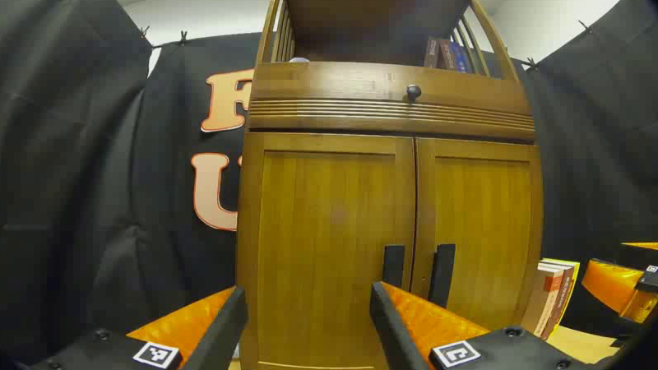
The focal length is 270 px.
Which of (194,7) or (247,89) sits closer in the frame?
(247,89)

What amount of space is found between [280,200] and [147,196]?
0.77 metres

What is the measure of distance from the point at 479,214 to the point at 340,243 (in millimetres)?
264

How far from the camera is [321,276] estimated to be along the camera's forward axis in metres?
0.41

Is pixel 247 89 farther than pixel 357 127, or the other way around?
pixel 247 89

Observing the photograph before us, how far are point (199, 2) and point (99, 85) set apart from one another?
1756mm

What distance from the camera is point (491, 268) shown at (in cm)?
41.1

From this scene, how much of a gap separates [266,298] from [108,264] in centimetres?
71.2

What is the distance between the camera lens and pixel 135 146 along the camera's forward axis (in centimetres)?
82.8

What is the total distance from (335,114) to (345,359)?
510mm

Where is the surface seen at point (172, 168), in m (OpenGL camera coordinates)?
(-0.637, 0.071, -0.936)

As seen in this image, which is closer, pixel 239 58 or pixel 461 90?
pixel 461 90

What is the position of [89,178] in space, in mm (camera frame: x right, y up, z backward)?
(-777, 11, -593)

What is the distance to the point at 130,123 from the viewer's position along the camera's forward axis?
2.621ft

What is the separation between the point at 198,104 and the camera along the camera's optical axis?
0.94 m

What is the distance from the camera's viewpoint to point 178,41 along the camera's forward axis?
1.00 meters

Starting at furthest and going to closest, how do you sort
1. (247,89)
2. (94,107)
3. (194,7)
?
(194,7)
(247,89)
(94,107)

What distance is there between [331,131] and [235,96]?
0.69 meters

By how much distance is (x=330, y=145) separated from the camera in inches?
16.65

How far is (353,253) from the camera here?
1.345 ft

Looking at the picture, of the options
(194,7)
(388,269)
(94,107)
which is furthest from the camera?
(194,7)

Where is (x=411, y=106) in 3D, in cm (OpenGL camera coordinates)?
(15.0, 15.6, -43.4)

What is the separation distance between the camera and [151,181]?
34.60 inches
